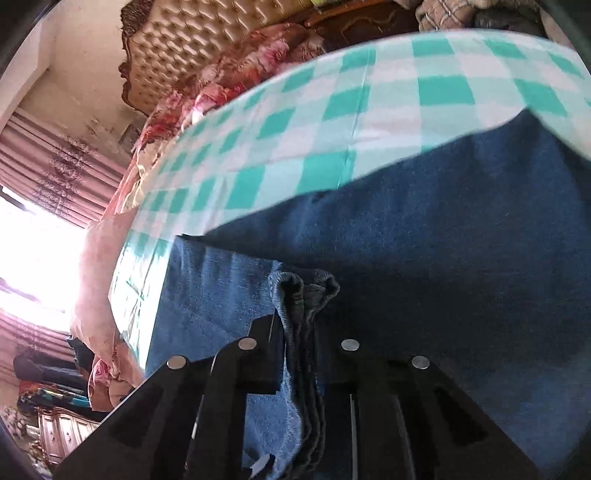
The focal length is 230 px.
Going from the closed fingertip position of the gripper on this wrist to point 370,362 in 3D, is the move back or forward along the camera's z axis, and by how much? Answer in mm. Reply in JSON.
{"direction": "back", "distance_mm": 62}

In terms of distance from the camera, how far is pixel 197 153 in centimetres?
45.1

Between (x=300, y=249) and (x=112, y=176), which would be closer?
(x=300, y=249)

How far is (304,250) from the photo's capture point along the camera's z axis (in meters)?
0.157

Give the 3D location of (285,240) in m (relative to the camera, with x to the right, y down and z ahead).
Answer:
(-0.009, -0.004, 0.172)

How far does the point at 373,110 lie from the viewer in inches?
7.50

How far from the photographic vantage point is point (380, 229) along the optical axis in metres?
0.125

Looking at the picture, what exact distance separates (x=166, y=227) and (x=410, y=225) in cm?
42.9

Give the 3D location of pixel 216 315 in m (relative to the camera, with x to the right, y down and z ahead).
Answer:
(-0.071, 0.061, 0.183)

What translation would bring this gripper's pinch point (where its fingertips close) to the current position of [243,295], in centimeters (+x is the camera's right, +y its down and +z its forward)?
(-4.3, 0.3, 4.4)

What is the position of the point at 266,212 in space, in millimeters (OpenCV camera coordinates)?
(-27, -29, 200)

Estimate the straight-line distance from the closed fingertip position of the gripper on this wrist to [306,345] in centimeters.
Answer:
3.2

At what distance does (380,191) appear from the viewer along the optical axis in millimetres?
129

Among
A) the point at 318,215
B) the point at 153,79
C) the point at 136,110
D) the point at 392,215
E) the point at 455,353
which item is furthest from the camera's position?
the point at 136,110

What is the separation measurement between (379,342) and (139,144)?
1.466 m

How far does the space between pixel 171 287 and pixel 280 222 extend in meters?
0.162

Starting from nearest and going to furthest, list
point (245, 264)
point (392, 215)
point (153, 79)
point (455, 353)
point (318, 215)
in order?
point (455, 353)
point (392, 215)
point (318, 215)
point (245, 264)
point (153, 79)

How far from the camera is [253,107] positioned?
1.194ft

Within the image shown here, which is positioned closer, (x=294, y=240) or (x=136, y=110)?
(x=294, y=240)

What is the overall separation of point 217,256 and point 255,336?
13.5 cm

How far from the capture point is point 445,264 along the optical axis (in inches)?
3.85

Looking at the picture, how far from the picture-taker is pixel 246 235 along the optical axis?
207 mm

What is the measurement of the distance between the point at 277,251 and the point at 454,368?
0.143 m

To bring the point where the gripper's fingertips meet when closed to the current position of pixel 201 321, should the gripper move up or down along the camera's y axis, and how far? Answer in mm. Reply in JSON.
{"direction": "down", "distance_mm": 34}

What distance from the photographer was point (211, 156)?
386mm

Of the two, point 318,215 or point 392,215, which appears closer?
point 392,215

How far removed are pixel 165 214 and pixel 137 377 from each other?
1.371 ft
